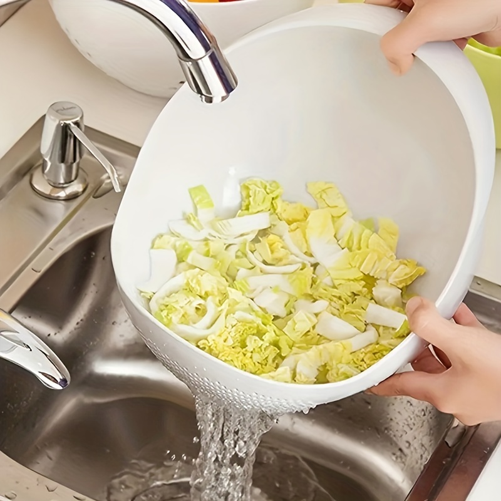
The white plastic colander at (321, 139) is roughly 270 mm across.
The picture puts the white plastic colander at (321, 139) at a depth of 850 mm.
